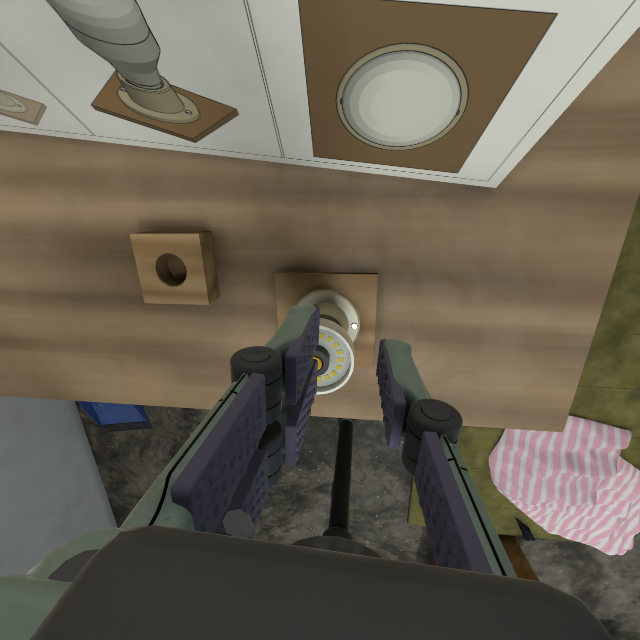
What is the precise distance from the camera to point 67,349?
34.4 centimetres

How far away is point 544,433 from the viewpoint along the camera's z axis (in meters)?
1.146

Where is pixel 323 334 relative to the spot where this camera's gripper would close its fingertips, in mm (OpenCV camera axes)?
(-8, -12, 89)

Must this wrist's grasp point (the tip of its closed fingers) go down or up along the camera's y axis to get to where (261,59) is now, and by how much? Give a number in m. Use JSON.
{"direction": "up", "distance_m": 0.156}

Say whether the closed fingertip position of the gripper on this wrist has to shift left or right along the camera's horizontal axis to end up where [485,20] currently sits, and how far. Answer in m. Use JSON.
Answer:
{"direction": "right", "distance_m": 0.057}

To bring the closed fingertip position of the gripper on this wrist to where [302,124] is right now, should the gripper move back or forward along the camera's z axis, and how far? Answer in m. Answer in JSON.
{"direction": "forward", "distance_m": 0.074}

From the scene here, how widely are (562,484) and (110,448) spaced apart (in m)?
1.925

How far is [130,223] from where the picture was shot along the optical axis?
28.6cm

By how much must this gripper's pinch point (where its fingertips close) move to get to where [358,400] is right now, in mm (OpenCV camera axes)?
(28, 59, 193)

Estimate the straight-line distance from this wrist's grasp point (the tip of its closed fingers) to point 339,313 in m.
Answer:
0.141

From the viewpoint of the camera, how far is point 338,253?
0.273 metres

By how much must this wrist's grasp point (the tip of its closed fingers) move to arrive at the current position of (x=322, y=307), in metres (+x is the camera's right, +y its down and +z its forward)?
(-0.009, -0.032, 0.138)

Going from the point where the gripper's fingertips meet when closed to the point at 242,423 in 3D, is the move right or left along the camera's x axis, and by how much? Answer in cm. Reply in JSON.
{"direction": "left", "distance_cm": 2.8}

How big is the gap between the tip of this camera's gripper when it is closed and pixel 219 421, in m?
0.070

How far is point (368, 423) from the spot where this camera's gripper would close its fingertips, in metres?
1.247

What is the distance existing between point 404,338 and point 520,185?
0.487ft

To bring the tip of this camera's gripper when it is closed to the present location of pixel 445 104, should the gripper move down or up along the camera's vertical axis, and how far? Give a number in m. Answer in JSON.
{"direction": "up", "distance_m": 0.139}

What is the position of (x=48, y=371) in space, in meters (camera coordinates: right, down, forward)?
(-0.303, 0.058, 0.358)

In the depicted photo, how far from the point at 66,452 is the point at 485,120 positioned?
1855mm

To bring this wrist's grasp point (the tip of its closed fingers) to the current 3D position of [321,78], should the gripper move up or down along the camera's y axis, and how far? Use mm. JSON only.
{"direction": "up", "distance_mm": 150}
